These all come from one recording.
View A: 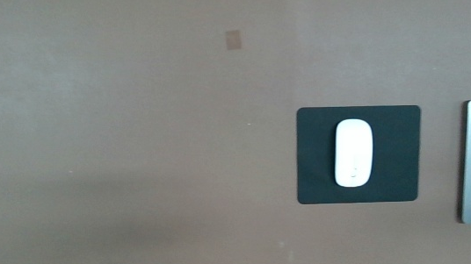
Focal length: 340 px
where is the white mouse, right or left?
right
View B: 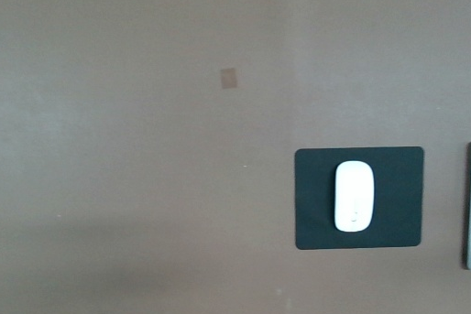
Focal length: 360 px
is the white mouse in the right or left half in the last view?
right
